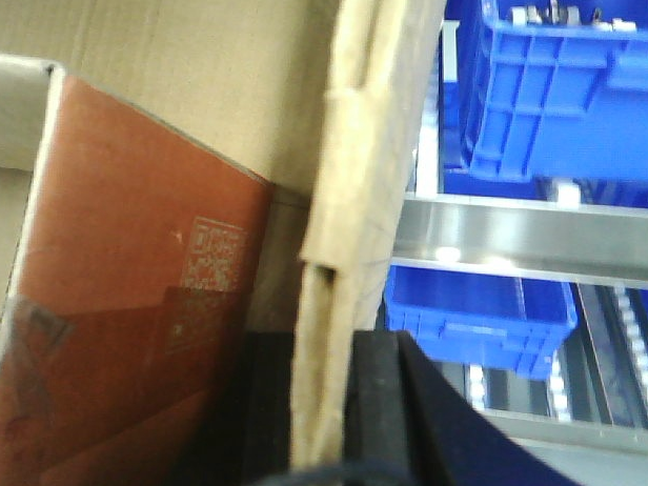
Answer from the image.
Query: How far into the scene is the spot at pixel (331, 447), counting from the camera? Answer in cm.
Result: 7.6 centimetres
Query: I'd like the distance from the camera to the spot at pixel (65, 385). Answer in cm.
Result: 8.4 centimetres
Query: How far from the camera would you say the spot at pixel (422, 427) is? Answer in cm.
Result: 8.0 centimetres
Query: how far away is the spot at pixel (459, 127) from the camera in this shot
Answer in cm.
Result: 64.1 centimetres
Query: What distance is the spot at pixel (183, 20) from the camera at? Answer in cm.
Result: 28.1 centimetres
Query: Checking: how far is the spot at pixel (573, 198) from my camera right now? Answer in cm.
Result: 57.1 centimetres
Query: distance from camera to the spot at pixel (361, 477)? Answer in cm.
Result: 7.2 centimetres
